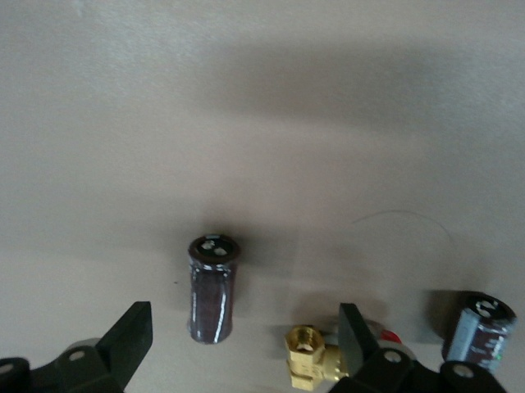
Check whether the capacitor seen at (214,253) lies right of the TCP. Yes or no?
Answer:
No.
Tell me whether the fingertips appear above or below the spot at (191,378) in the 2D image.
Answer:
Above.
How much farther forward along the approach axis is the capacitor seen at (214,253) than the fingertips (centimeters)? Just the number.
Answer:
1.8
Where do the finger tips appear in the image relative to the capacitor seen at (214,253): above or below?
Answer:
Below.
